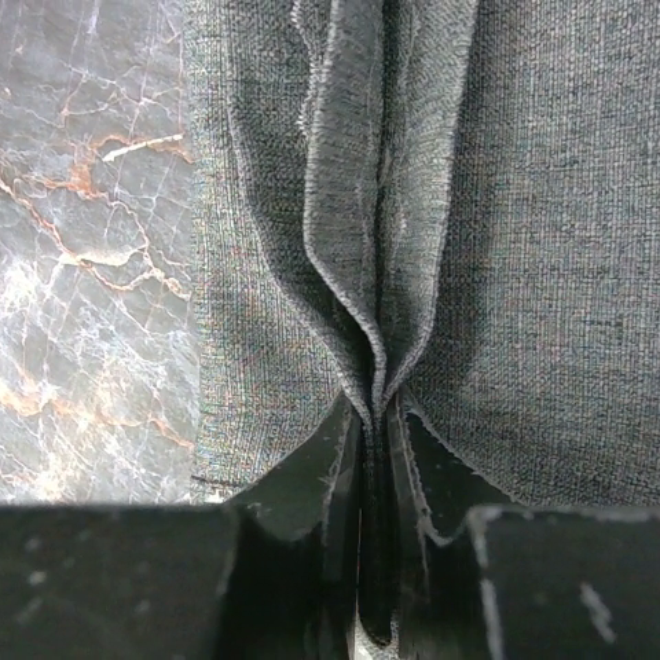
How far does the hand have to reach forward to get level with the cloth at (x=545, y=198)? Measured along the approach axis, the fingertips are short of the cloth by 0.024 metres.
Sideways move to line up with the cloth, please. Centering the tool tip on the cloth calls for a sideways translation of 0.037 metres to the right.
